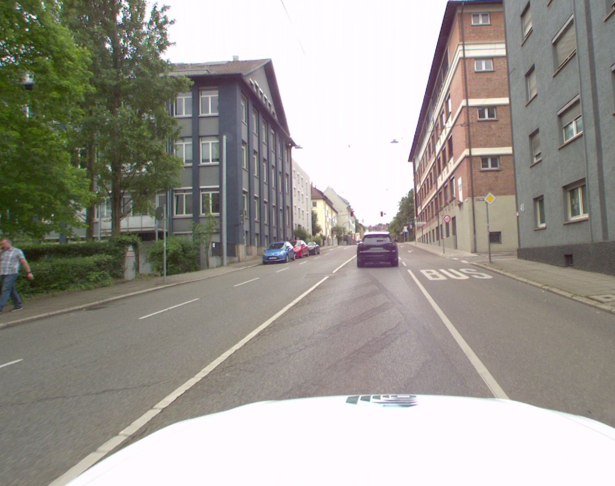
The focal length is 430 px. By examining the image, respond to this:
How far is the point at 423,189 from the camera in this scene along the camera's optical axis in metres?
61.9

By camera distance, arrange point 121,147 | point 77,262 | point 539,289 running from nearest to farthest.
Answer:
point 539,289, point 77,262, point 121,147

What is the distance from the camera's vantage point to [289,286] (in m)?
13.8

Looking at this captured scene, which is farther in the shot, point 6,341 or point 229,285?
point 229,285

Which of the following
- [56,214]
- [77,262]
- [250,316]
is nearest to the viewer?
[250,316]

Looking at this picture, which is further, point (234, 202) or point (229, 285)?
point (234, 202)

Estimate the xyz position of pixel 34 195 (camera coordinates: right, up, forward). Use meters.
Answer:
(-7.52, 1.34, 13.59)

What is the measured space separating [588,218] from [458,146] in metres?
22.4

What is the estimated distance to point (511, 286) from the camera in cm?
1116

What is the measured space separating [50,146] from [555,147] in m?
15.9

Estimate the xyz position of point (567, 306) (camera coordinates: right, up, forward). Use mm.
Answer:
(5347, -1296, 8145)

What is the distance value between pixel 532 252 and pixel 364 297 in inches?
409

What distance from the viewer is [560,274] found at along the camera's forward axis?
1195cm

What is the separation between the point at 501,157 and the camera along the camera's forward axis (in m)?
29.6

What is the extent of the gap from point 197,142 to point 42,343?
27121mm

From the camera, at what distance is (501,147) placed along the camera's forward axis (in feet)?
97.2

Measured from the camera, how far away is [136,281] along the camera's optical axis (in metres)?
19.5

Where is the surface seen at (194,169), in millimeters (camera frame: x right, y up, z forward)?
(-7986, 5398, 33479)

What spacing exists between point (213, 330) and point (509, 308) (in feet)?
18.1

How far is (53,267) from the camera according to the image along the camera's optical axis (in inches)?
602

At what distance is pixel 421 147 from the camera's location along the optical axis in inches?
2379

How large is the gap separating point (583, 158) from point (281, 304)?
402 inches

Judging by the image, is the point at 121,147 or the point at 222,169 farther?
the point at 222,169
